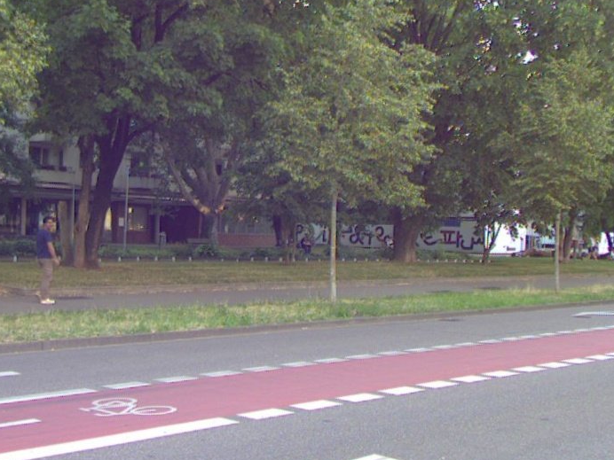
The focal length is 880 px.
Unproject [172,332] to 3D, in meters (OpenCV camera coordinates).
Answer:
(-2.11, 1.57, 13.72)

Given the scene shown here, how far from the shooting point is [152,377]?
9.50 m

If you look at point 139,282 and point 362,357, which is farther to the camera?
point 139,282

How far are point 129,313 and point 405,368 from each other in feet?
21.3

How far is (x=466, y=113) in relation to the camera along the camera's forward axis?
2885 centimetres

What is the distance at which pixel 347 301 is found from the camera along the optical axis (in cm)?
1941

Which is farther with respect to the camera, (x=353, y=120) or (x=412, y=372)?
(x=353, y=120)

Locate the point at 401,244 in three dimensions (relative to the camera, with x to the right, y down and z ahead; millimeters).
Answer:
(3457, 518, 34837)

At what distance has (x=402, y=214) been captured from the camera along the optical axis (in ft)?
115

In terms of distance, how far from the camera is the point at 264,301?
19590mm

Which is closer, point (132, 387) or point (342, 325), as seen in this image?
point (132, 387)

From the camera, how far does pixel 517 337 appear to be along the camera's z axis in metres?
15.2

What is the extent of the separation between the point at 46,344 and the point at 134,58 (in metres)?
7.05

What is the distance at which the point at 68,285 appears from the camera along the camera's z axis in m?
18.9

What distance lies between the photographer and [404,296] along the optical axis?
22716mm

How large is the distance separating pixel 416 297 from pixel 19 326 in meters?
11.9

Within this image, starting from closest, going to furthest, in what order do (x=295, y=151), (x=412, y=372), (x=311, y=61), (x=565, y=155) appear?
1. (x=412, y=372)
2. (x=295, y=151)
3. (x=311, y=61)
4. (x=565, y=155)

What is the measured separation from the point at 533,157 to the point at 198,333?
16358mm

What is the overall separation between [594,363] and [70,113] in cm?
1172

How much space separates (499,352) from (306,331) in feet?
11.6

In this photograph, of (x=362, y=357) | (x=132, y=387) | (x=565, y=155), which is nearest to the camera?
(x=132, y=387)

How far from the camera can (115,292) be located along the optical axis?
19543mm

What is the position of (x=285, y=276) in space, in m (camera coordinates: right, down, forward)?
(-0.68, 1.27, 25.44)
